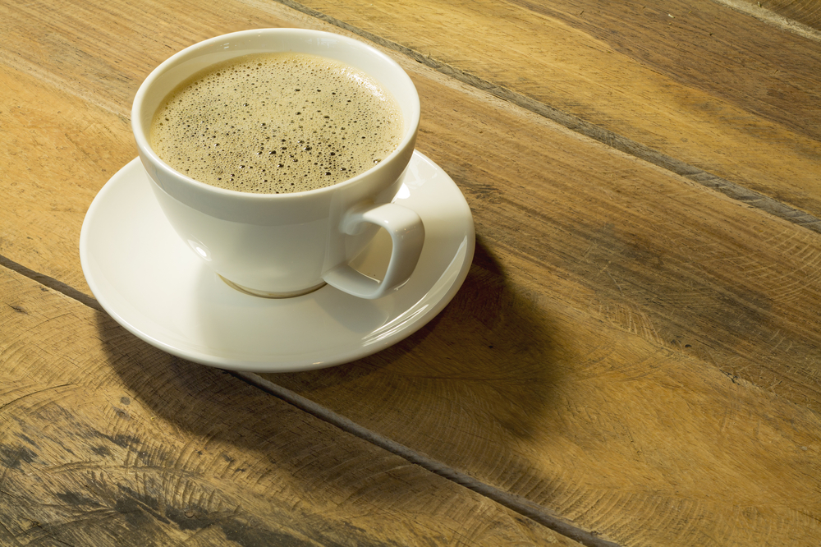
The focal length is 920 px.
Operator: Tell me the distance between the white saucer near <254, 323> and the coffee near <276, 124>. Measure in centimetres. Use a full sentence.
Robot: The white saucer near <254, 323> and the coffee near <276, 124> sit about 7.3 cm from each other.
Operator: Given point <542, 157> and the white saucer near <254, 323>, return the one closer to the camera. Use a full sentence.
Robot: Of point <542, 157> and the white saucer near <254, 323>, nearest the camera position is the white saucer near <254, 323>.
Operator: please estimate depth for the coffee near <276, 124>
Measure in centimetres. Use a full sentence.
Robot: The camera sees the coffee near <276, 124> at a depth of 33.9 cm.
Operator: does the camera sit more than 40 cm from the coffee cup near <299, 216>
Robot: nope
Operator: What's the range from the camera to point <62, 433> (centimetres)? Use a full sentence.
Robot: Point <62, 433> appears at a camera distance of 31.9 cm.
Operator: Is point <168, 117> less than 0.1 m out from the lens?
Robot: nope
